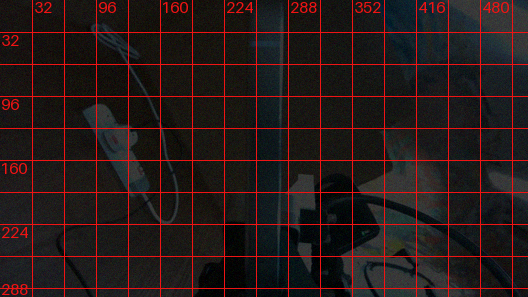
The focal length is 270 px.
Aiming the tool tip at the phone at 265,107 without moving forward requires 1 millimetre to the right and 53 millimetres up.
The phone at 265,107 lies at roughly 64 millimetres from the camera.
